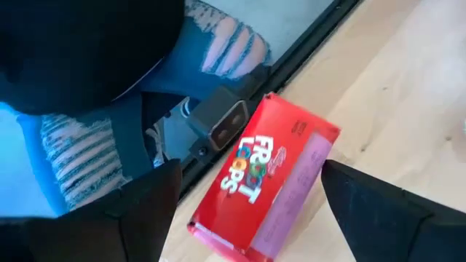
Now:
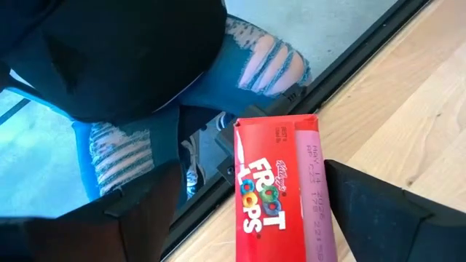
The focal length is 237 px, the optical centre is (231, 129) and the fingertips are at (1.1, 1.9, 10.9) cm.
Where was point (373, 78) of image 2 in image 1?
[329, 57]
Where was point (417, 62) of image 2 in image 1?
[366, 42]
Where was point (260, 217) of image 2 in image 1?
[239, 182]
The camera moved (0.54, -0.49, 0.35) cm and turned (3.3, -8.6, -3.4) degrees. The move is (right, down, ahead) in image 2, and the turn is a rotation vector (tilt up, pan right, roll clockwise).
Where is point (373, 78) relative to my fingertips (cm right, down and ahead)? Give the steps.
Match in image 1: (329, 57)
Lens distortion: small
Without the rotation = (329, 57) rotated by (-3.3, 8.6, 3.4) degrees = (376, 74)
Shift in y = 74 − 78 = -4 px, too small to triangulate
Depth by eye ≈ 23.9 cm
Right of the camera ≈ 14.4 cm
Down from the camera ≈ -5.3 cm
Offset = (right, down, depth) − fingertips = (14.4, -5.3, 23.9) − (1.1, 1.9, 10.9) = (13.3, -7.2, 13.0) cm
Is that point where the fingertips would close? no
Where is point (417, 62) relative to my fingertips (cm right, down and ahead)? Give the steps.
Match in image 1: (366, 42)
Lens distortion: small
Without the rotation = (366, 42) rotated by (-3.3, 8.6, 3.4) degrees = (420, 59)
Shift in x = 420 − 417 = 3 px, too small to triangulate
Depth by eye ≈ 23.5 cm
Right of the camera ≈ 18.7 cm
Down from the camera ≈ -6.8 cm
Offset = (right, down, depth) − fingertips = (18.7, -6.8, 23.5) − (1.1, 1.9, 10.9) = (17.6, -8.7, 12.6) cm
Is that point where the fingertips would close? no
